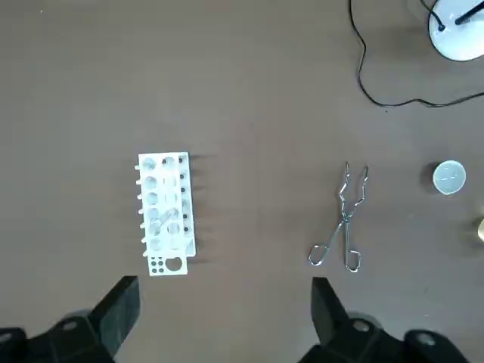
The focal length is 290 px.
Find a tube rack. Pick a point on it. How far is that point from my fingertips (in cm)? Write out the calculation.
Where the fingertips would meet: pixel (227, 280), depth ≈ 15.6 cm
Tube rack: pixel (165, 213), depth ≈ 52.0 cm
Forward = object depth - fingertip depth = 52.0 - 15.6 = 36.4 cm
Right of the fingertips ≈ -12.8 cm
Down from the fingertips ≈ -0.1 cm
Total distance = √(forward² + right² + down²) = √(36.4² + (-12.8)² + (-0.1)²) = 38.6 cm
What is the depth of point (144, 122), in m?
0.592
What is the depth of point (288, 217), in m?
0.616
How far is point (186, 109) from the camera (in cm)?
58.8
